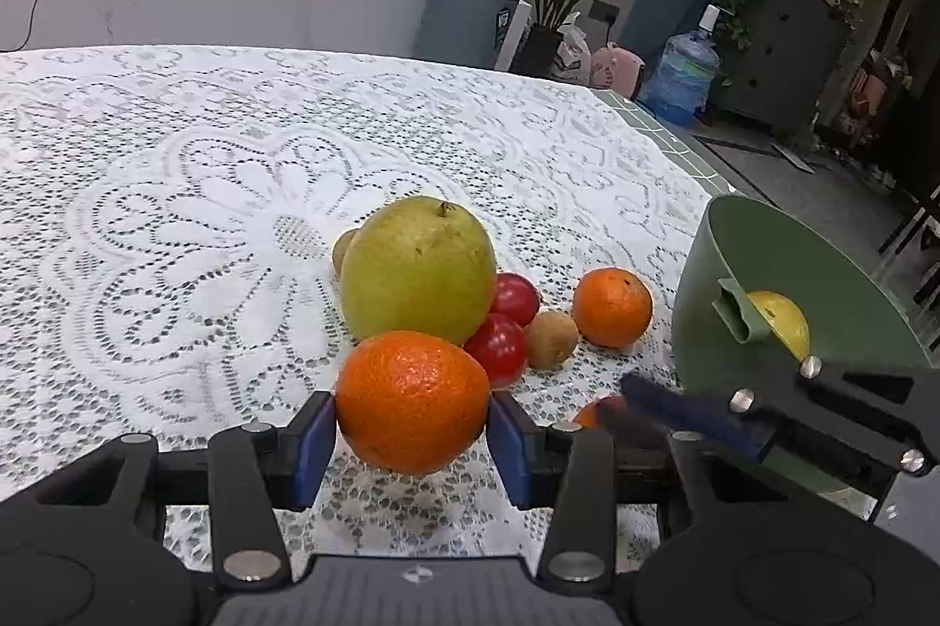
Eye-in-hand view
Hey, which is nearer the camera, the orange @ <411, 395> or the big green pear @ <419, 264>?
The orange
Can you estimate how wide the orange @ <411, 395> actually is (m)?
0.043 m
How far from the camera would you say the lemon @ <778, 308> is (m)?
0.262 m
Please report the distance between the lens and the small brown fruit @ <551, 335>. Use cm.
25.1 cm
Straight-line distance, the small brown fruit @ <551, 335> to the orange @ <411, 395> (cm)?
12.6 cm
